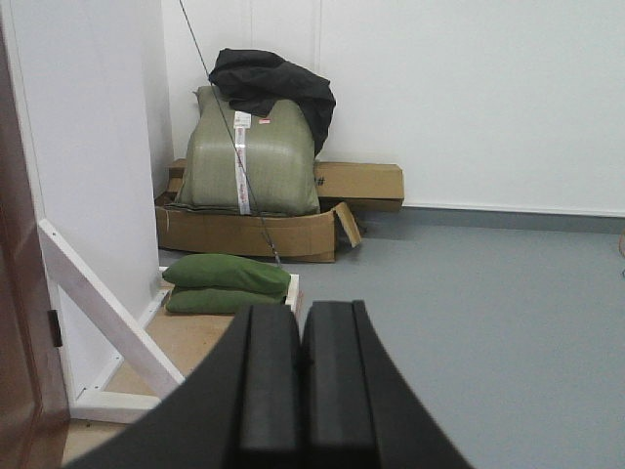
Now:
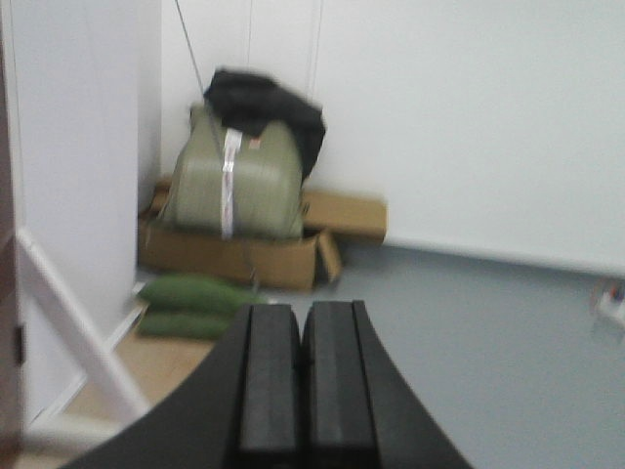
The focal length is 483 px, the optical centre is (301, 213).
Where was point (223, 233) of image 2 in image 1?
[240, 211]
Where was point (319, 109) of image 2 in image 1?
[327, 83]
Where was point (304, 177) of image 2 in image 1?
[316, 151]
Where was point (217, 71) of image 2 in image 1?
[220, 55]
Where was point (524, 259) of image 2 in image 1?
[547, 213]
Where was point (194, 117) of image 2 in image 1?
[202, 101]
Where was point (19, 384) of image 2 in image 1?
[57, 368]
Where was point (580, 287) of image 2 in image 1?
[606, 237]
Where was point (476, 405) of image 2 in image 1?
[505, 359]
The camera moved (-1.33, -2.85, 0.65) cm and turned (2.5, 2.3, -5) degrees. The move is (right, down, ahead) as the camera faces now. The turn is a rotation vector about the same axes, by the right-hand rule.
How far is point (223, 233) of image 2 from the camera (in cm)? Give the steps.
In image 1: (240, 211)
Lens distortion: small
With the camera's turn undone = (240, 211) rotated by (-2.5, -2.3, 5) degrees = (220, 226)
Disparity in y = 226 - 233 = -7 px, too small to triangulate
Estimated depth ~ 213.9 cm
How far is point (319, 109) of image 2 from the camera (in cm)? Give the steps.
In image 1: (327, 83)
Lens distortion: small
With the camera's turn undone = (327, 83) rotated by (-2.5, -2.3, 5) degrees = (318, 107)
Disparity in y = 107 - 109 = -2 px, too small to triangulate
Estimated depth ~ 235.1 cm
